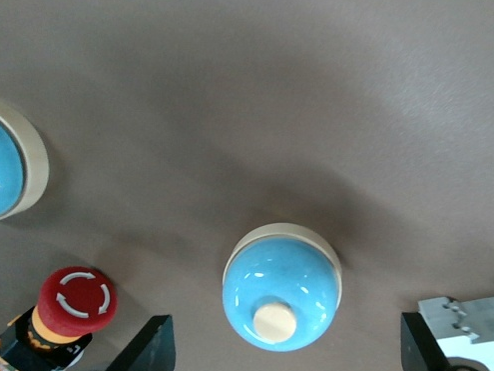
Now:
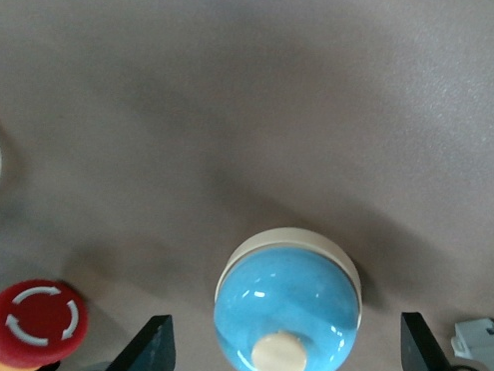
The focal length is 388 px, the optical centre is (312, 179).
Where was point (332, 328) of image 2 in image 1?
[317, 303]
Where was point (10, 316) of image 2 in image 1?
[59, 294]
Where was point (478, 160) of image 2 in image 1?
[433, 168]
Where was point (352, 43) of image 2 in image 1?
[332, 76]
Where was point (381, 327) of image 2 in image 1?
[359, 304]
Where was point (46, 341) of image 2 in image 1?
[87, 314]
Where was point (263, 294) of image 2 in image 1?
[262, 274]
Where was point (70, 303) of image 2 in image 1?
[103, 286]
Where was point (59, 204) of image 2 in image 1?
[95, 204]
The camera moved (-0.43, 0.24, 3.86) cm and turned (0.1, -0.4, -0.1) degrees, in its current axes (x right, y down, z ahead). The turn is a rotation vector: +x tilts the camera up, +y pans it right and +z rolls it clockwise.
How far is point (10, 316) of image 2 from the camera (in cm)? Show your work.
Same point in image 1: (59, 294)
Lens distortion: small
With the camera's turn undone = (59, 294) rotated by (-0.1, 0.4, 0.1) degrees = (63, 294)
Parallax in x = 63 − 10 = 53 px
Pixels from centre = 63 − 312 = -249 px
Depth = (focal length × move right − pixels from centre × move ahead) / parallax = (388 × (-0.43) − (-249) × 3.86) / 53 = (-166.84 − (-961.14)) / 53 = 794.3 / 53 = 15.0 cm
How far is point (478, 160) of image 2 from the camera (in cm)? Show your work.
Same point in image 1: (433, 168)
Lens distortion: small
With the camera's turn undone = (433, 168) rotated by (-0.1, 0.4, 0.1) degrees = (436, 169)
Parallax in x = 436 − 478 = -42 px
Pixels from centre = 436 − 312 = 124 px
Depth = (focal length × move right − pixels from centre × move ahead) / parallax = (388 × (-0.43) − 124 × 3.86) / (-42) = (-166.84 − 478.64) / (-42) = -645.48 / (-42) = 15.4 cm
